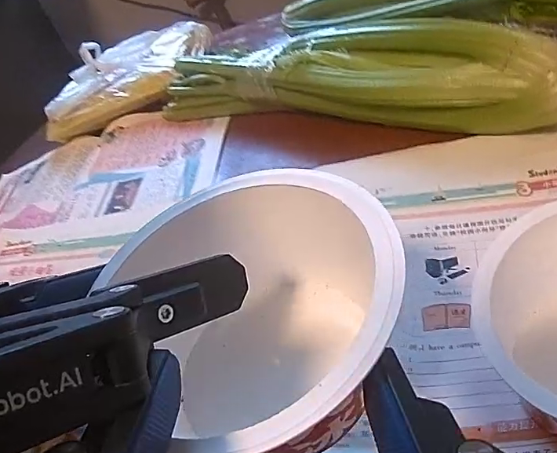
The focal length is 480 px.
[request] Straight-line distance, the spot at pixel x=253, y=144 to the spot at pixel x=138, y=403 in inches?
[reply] 13.2 in.
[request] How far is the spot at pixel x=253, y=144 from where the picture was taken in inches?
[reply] 16.1 in.
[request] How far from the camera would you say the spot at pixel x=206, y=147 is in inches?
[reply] 17.3 in.
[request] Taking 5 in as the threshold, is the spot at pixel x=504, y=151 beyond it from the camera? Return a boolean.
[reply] True
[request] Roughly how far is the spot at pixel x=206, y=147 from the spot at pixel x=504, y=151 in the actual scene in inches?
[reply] 10.3 in.
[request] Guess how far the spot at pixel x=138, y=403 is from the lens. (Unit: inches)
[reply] 3.7 in.
